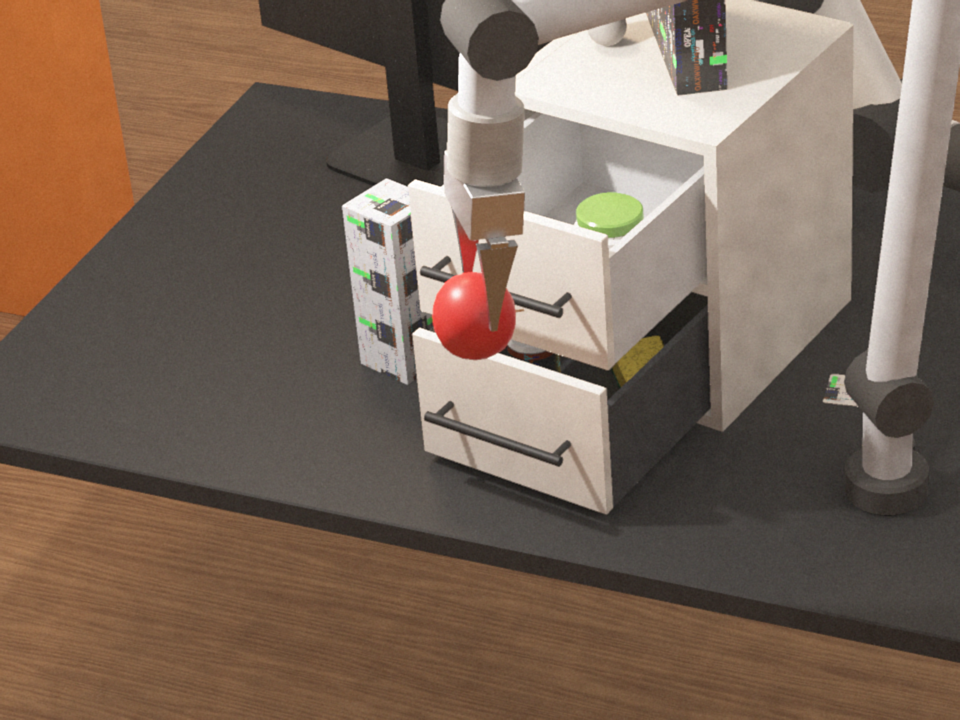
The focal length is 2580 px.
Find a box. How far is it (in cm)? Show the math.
Pixel: (385, 279)
Edges: (378, 184), (401, 381)
Size in pixels = sqrt((401 - 378)^2 + (381 - 184)^2) = 198 px
Actual size: about 22.2 cm
Depth = focal length * actual size / size in pixels = 2580 * 22.2 / 198 = 289.3 cm
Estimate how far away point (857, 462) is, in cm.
262.4
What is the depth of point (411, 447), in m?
2.761
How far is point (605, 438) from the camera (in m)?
2.567
